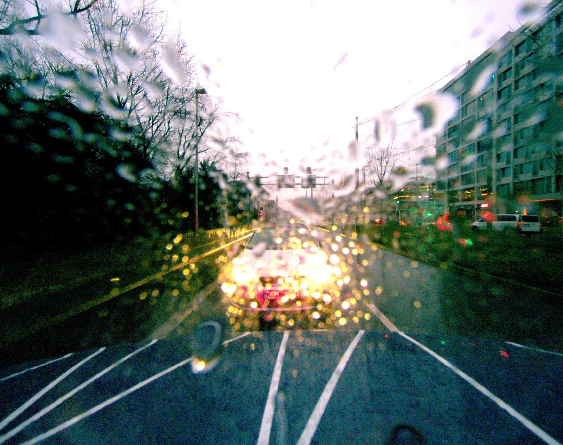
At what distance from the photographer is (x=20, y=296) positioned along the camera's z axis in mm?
3945

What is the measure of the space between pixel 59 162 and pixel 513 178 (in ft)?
179

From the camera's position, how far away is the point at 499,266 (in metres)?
6.23

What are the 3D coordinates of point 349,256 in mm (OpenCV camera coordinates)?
(2845, 1403, 9109)

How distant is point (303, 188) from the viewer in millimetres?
28934

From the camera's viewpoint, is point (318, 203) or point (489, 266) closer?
point (489, 266)

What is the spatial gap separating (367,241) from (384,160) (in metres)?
5.06

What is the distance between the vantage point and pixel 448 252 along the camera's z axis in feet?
27.4

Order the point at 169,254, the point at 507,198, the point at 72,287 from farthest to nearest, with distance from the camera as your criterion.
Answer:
the point at 507,198
the point at 169,254
the point at 72,287

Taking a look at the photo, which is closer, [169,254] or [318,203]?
[169,254]

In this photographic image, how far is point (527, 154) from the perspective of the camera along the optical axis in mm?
33712

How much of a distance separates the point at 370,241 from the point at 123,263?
11.7 m

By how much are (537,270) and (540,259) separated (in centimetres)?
194

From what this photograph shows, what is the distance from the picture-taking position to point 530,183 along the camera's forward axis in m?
33.2

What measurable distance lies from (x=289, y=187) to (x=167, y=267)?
901 inches

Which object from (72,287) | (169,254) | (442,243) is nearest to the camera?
(72,287)

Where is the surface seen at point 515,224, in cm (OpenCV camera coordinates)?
(1961, 13, 1792)

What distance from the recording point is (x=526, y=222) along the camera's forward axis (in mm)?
17287

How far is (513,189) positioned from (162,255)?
170 feet

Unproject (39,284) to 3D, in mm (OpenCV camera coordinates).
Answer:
(-4458, 1142, 4220)

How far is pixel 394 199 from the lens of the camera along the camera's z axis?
1330 inches

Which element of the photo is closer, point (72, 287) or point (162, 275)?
point (72, 287)

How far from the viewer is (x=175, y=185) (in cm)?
1979
